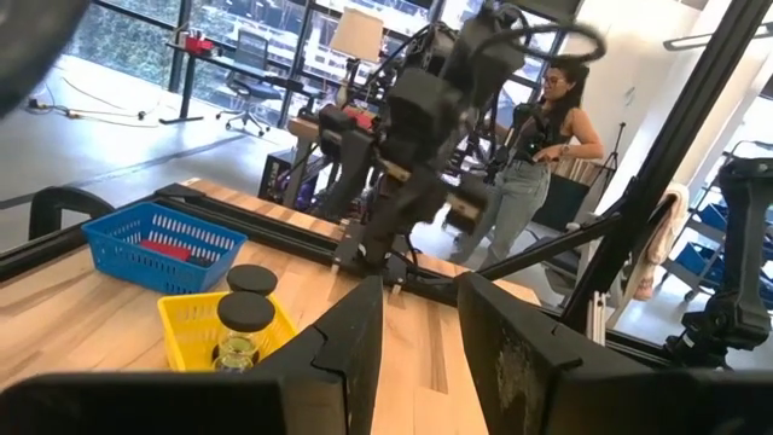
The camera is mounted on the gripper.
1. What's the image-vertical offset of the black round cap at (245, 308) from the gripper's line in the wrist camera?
About 4.9 in down.
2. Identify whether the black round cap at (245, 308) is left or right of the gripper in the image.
Going by the photo, left.
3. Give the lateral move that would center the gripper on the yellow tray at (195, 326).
About 8.0 in left.
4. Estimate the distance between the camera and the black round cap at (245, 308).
Depth: 12.7 in.
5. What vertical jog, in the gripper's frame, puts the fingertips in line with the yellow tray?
The yellow tray is 6.9 in down.
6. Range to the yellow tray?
15.2 in from the camera.
